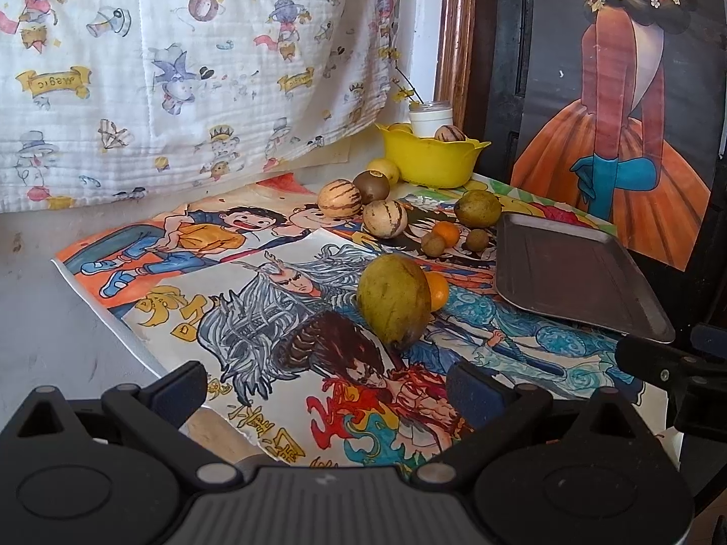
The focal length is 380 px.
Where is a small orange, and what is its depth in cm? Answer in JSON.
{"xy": [439, 280], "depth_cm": 28.8}
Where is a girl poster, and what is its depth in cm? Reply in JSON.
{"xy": [625, 111], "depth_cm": 65.2}
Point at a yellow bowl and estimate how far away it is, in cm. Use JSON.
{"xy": [425, 161], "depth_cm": 61.1}
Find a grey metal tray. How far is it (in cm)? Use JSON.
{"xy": [563, 270], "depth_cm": 38.3}
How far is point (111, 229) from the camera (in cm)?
35.9
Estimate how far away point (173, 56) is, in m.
0.304
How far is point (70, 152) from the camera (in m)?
0.269
